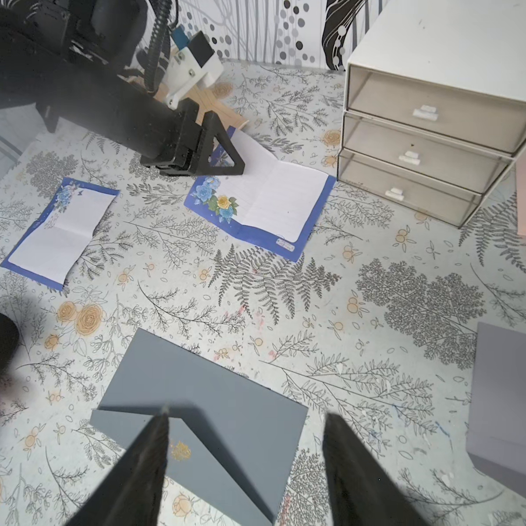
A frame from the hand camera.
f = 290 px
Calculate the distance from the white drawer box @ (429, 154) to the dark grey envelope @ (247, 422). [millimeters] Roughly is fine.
As the crow flies, the white drawer box @ (429, 154) to the dark grey envelope @ (247, 422) is 304 millimeters.
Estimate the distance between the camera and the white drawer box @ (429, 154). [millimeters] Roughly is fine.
The white drawer box @ (429, 154) has a depth from the camera of 282 millimeters.
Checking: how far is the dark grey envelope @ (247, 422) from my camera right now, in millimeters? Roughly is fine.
From the viewpoint of this photo, the dark grey envelope @ (247, 422) is 300 millimeters away.
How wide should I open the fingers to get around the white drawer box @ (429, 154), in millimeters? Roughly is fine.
A grasp on the white drawer box @ (429, 154) requires a jaw opening of about 37 millimeters.
